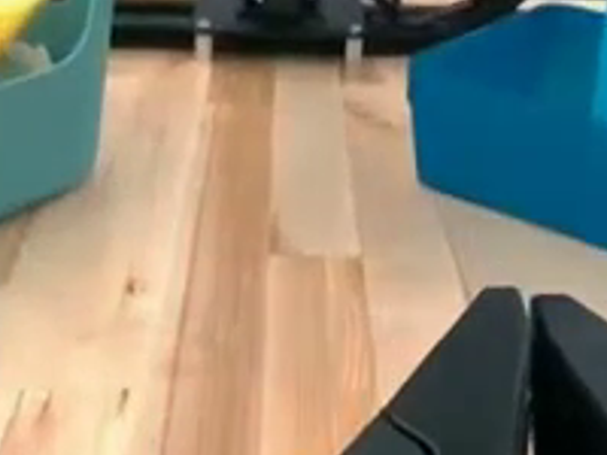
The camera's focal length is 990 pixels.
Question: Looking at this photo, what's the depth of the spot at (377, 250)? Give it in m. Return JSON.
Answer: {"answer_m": 0.478}

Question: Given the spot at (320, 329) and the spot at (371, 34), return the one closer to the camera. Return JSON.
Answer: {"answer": "spot at (320, 329)"}

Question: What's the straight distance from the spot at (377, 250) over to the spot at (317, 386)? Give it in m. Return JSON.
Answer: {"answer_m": 0.111}

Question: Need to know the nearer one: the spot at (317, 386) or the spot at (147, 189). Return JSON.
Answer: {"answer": "spot at (317, 386)"}

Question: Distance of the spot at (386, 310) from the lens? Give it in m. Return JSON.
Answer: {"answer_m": 0.431}

